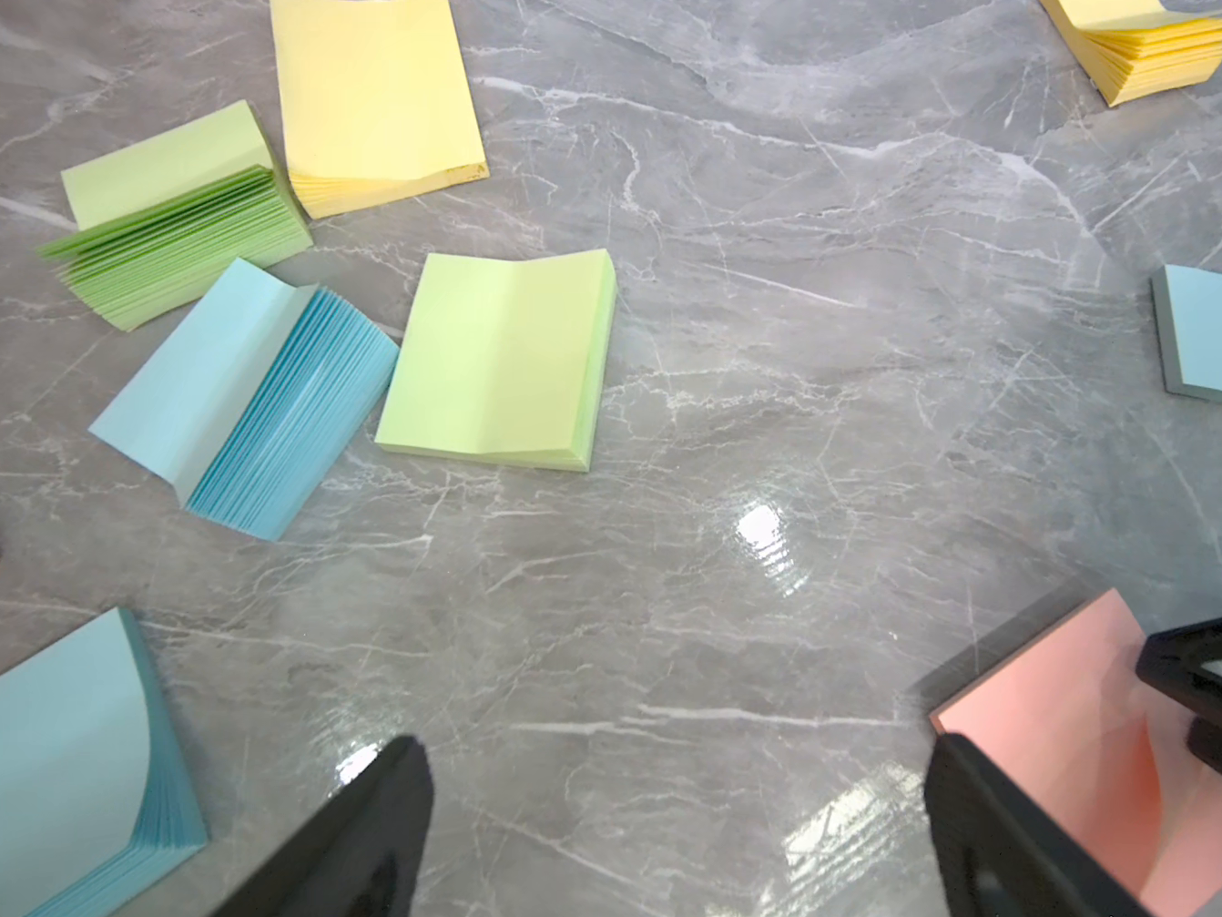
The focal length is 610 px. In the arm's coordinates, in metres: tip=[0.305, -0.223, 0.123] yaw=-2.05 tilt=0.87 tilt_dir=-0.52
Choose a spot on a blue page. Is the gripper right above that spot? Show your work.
Blue page: pixel (170, 418)
Where the gripper would land: (667, 733)
Offset right in the picture: about -0.175 m
Offset up in the picture: about 0.096 m
Picture right, in the arm's axes = (cos(yaw), sin(yaw)) = (cos(-2.05), sin(-2.05)) = (-0.461, -0.887)
Picture up, in the arm's axes = (-sin(yaw), cos(yaw)) = (0.887, -0.461)
Move = offset right * picture right + offset up * picture up = -0.175 * (-0.461, -0.887) + 0.096 * (0.887, -0.461) = (0.166, 0.111) m
Target = tip + move = (0.305, -0.223) + (0.166, 0.111) = (0.471, -0.112) m
Distance to move = sqrt(0.166^2 + 0.111^2) = 0.200 m
Lined up (within 0.02 m)? 0.200 >= 0.02, so no
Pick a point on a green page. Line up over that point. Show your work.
Green page: pixel (498, 376)
Where the gripper would land: (667, 733)
Offset right in the picture: about -0.063 m
Offset up in the picture: about 0.112 m
Picture right, in the arm's axes = (cos(yaw), sin(yaw)) = (cos(-2.05), sin(-2.05)) = (-0.461, -0.887)
Picture up, in the arm's axes = (-sin(yaw), cos(yaw)) = (0.887, -0.461)
Move = offset right * picture right + offset up * picture up = -0.063 * (-0.461, -0.887) + 0.112 * (0.887, -0.461) = (0.128, 0.004) m
Target = tip + move = (0.305, -0.223) + (0.128, 0.004) = (0.433, -0.219) m
Distance to move = sqrt(0.128^2 + 0.004^2) = 0.128 m
Lined up already (within 0.02 m)? 0.128 >= 0.02, so no
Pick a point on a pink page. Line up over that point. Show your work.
Pink page: pixel (1081, 733)
Where the gripper would land: (667, 733)
Offset right in the picture: about 0.132 m
Offset up in the picture: about -0.002 m
Picture right, in the arm's axes = (cos(yaw), sin(yaw)) = (cos(-2.05), sin(-2.05)) = (-0.461, -0.887)
Picture up, in the arm's axes = (-sin(yaw), cos(yaw)) = (0.887, -0.461)
Move = offset right * picture right + offset up * picture up = 0.132 * (-0.461, -0.887) + (-0.002) * (0.887, -0.461) = (-0.063, -0.116) m
Target = tip + move = (0.305, -0.223) + (-0.063, -0.116) = (0.242, -0.339) m
Distance to move = sqrt((-0.063)^2 + (-0.116)^2) = 0.132 m
Lined up already (within 0.02 m)? 0.132 >= 0.02, so no
